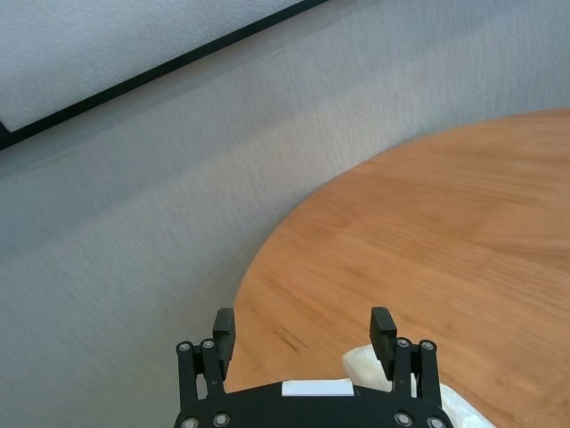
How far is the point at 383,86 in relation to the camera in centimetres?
53.6

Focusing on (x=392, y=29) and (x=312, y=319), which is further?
(x=392, y=29)

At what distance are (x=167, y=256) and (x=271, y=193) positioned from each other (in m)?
0.18

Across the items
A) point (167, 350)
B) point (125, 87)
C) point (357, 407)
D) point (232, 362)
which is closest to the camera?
point (357, 407)

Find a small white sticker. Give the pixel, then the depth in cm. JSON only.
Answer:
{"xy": [317, 389], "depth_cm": 10.5}

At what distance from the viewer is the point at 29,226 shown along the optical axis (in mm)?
434

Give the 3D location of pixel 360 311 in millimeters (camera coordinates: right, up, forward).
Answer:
(74, -88, 327)

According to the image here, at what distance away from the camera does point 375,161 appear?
1.836 ft

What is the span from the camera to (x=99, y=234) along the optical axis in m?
0.47

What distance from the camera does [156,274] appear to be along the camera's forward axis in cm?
52.3

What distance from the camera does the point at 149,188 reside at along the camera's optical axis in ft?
1.54

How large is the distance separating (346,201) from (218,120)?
208 mm

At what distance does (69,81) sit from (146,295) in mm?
308

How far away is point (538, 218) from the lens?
337 mm

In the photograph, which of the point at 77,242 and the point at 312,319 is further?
the point at 77,242

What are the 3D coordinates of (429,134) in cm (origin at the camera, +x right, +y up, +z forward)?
(25.8, 14.4, 60.3)

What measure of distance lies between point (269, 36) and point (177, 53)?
0.12 meters

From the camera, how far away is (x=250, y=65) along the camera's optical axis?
45.5 cm
